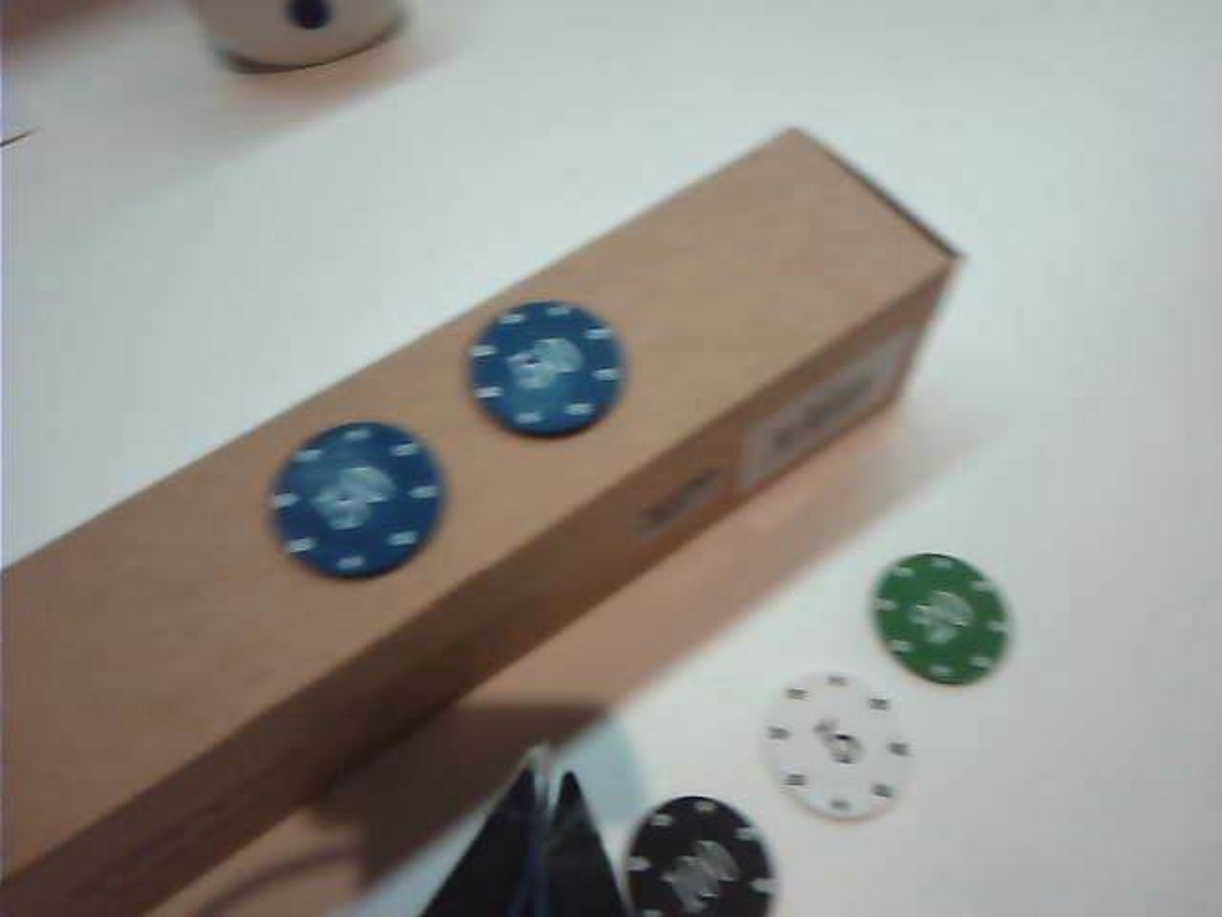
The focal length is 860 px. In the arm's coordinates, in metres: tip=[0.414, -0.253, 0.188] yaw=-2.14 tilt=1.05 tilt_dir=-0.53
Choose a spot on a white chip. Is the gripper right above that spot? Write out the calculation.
White chip: at (835, 742)
Going straight down, the gripper lands at: (626, 909)
Offset right in the picture: about 0.058 m
Offset up in the picture: about 0.042 m
Picture right, in the arm's axes = (cos(yaw), sin(yaw)) = (cos(-2.14), sin(-2.14)) = (-0.539, -0.842)
Picture up, in the arm's axes = (-sin(yaw), cos(yaw)) = (0.842, -0.539)
Move = offset right * picture right + offset up * picture up = 0.058 * (-0.539, -0.842) + 0.042 * (0.842, -0.539) = (0.004, -0.071) m
New position = tip + move = (0.414, -0.253) + (0.004, -0.071) = (0.418, -0.324) m
Distance to move = sqrt(0.004^2 + (-0.071)^2) = 0.071 m
Lined up (within 0.02 m)? 0.071 >= 0.02, so no
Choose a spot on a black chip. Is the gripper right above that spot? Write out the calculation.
Black chip: at (703, 854)
Going straight down, the gripper lands at: (626, 909)
Offset right in the picture: about 0.020 m
Offset up in the picture: about 0.013 m
Picture right, in the arm's axes = (cos(yaw), sin(yaw)) = (cos(-2.14), sin(-2.14)) = (-0.539, -0.842)
Picture up, in the arm's axes = (-sin(yaw), cos(yaw)) = (0.842, -0.539)
Move = offset right * picture right + offset up * picture up = 0.020 * (-0.539, -0.842) + 0.013 * (0.842, -0.539) = (0.000, -0.024) m
New position = tip + move = (0.414, -0.253) + (0.000, -0.024) = (0.414, -0.277) m
Distance to move = sqrt(0.000^2 + (-0.024)^2) = 0.024 m
Lined up (within 0.02 m)? 0.024 >= 0.02, so no
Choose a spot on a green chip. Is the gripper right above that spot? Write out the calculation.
Green chip: at (940, 614)
Going straight down, the gripper lands at: (626, 909)
Offset right in the picture: about 0.091 m
Offset up in the picture: about 0.078 m
Picture right, in the arm's axes = (cos(yaw), sin(yaw)) = (cos(-2.14), sin(-2.14)) = (-0.539, -0.842)
Picture up, in the arm's axes = (-sin(yaw), cos(yaw)) = (0.842, -0.539)
Move = offset right * picture right + offset up * picture up = 0.091 * (-0.539, -0.842) + 0.078 * (0.842, -0.539) = (0.017, -0.119) m
New position = tip + move = (0.414, -0.253) + (0.017, -0.119) = (0.431, -0.372) m
Distance to move = sqrt(0.017^2 + (-0.119)^2) = 0.120 m
Lined up (within 0.02 m)? 0.120 >= 0.02, so no
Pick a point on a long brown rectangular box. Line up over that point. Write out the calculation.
Long brown rectangular box: at (747, 251)
Going straight down, the gripper lands at: (626, 909)
Offset right in the picture: about 0.035 m
Offset up in the picture: about 0.153 m
Picture right, in the arm's axes = (cos(yaw), sin(yaw)) = (cos(-2.14), sin(-2.14)) = (-0.539, -0.842)
Picture up, in the arm's axes = (-sin(yaw), cos(yaw)) = (0.842, -0.539)
Move = offset right * picture right + offset up * picture up = 0.035 * (-0.539, -0.842) + 0.153 * (0.842, -0.539) = (0.110, -0.112) m
New position = tip + move = (0.414, -0.253) + (0.110, -0.112) = (0.524, -0.365) m
Distance to move = sqrt(0.110^2 + (-0.112)^2) = 0.157 m
Already lined up (within 0.02 m)? 0.157 >= 0.02, so no
